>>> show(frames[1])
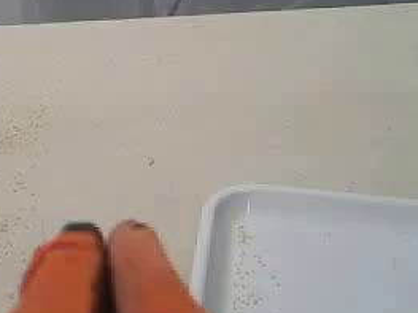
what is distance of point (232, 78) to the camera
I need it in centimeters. Approx. 60.3cm.
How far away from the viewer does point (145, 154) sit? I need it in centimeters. Approx. 50.9cm.
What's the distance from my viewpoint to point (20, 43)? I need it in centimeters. Approx. 64.7cm.
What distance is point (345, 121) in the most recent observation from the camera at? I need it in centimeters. Approx. 55.5cm.
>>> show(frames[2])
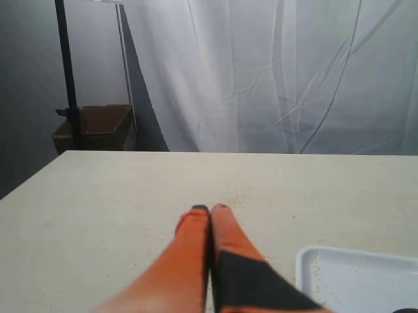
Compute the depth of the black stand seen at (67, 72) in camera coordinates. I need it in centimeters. Approx. 81.9cm.
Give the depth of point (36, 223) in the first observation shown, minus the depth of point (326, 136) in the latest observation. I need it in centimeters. -38.1cm.
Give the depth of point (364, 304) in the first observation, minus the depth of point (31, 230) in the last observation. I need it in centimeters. -8.1cm.
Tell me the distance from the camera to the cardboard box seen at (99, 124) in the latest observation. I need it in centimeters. Approx. 96.5cm.
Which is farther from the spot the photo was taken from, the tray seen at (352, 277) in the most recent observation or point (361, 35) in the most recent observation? Point (361, 35) in the most recent observation.
